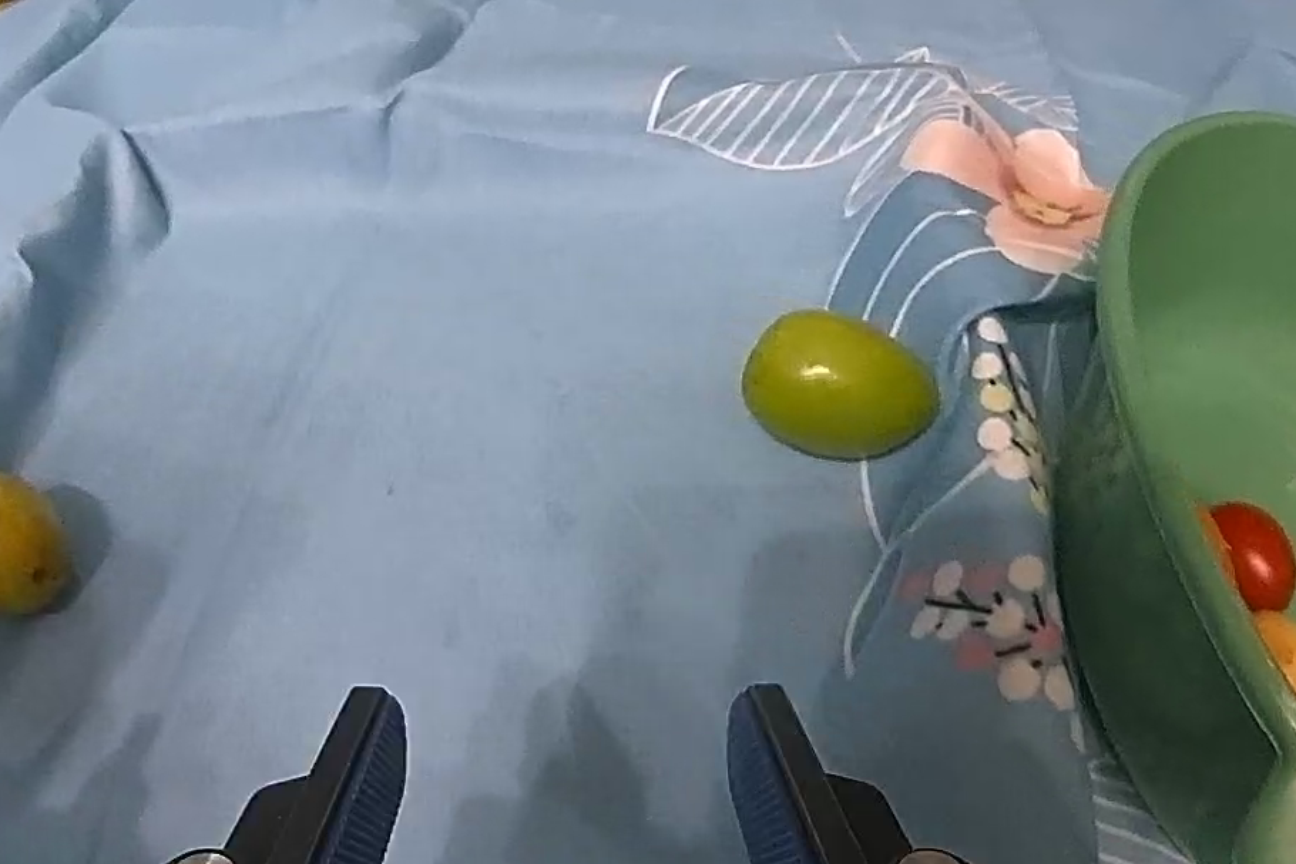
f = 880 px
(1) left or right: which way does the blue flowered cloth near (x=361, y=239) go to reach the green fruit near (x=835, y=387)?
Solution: Right.
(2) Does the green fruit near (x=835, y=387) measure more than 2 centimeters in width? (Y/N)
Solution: Y.
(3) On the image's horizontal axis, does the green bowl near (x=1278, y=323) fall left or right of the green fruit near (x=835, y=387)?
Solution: Right.
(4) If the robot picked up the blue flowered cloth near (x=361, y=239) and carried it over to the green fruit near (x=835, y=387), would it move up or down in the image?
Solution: Down.
